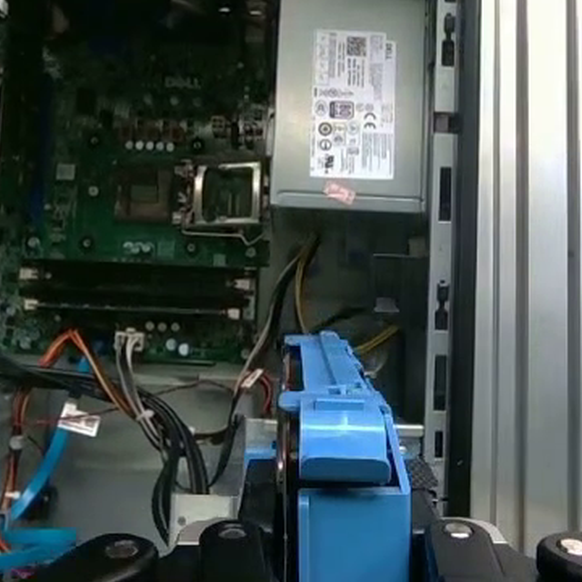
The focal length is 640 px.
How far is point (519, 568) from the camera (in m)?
0.112
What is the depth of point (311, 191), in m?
0.324
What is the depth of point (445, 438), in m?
0.307
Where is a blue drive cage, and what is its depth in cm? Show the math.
Position in the image: (354, 490)
Edge pixels: (298, 484), (405, 473)
Apparent size = sqrt((405 - 298)^2 + (484 - 473)^2) = 108 px
Physical size ≈ 2.1 cm
Depth = focal length * physical size / apparent size = 640 * 2.1 / 108 = 12.4 cm
